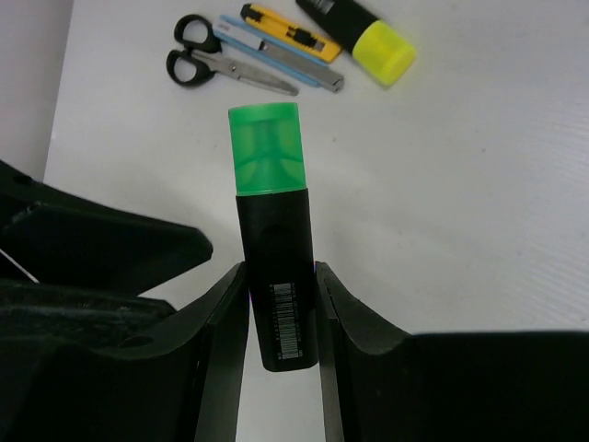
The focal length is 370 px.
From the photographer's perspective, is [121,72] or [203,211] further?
[121,72]

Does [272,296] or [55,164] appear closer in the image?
[272,296]

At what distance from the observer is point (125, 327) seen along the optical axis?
108mm

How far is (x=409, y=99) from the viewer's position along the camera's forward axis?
22.5 cm

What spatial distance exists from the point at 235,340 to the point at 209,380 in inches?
1.14

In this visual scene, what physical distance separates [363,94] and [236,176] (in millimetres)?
144

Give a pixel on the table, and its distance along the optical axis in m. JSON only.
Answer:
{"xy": [479, 184], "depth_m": 0.203}

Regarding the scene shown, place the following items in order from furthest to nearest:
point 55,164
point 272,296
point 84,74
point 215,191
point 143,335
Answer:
point 55,164 > point 84,74 > point 215,191 > point 272,296 > point 143,335

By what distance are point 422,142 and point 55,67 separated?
1.814ft

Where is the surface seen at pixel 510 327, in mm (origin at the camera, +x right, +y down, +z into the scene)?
(116, 56, 195)

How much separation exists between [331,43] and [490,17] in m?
0.098

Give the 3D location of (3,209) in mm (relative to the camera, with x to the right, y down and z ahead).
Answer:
(-112, -5, 138)

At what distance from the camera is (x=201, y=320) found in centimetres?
8.7

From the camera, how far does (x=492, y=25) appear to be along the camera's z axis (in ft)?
0.649

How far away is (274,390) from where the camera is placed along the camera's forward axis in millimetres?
289

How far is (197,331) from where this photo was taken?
80mm

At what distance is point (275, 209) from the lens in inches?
5.20

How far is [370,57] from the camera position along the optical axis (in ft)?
0.736
